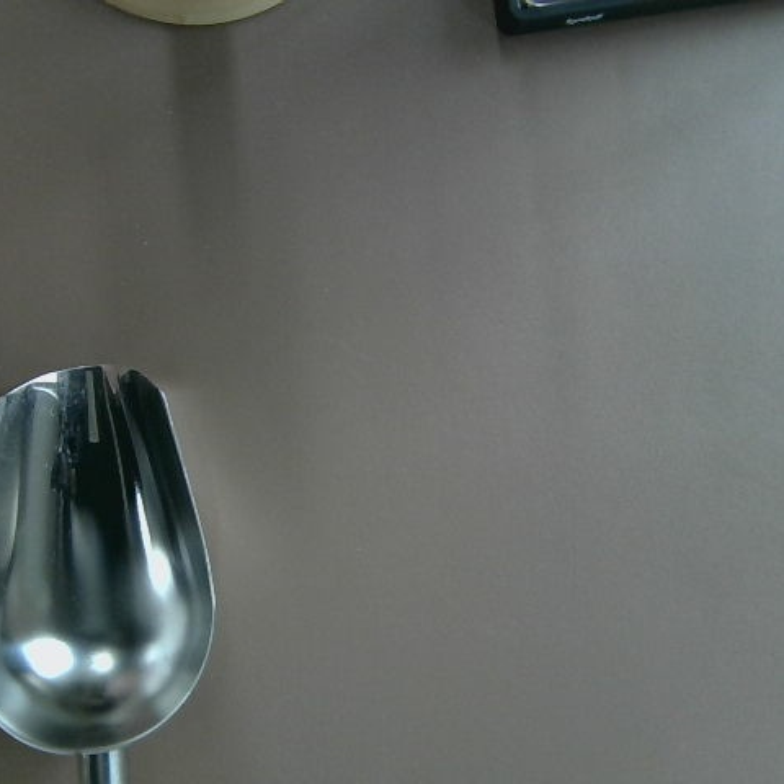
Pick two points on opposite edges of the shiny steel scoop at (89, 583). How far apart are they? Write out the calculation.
Real size ≈ 14.9 cm
Endpoints: (69, 752), (116, 371)
Size in pixels = √((116 − 69)² + (752 − 371)²) = 384 px
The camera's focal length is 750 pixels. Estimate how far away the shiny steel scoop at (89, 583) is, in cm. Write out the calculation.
Distance = focal length × real size ÷ size in pixels = 750 × 14.9 ÷ 384 = 29.1 cm
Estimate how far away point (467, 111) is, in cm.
32.7
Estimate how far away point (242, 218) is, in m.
0.324
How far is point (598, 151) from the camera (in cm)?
33.1
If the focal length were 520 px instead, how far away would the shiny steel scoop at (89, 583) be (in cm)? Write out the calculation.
Distance = focal length × real size ÷ size in pixels = 520 × 14.9 ÷ 384 = 20.2 cm
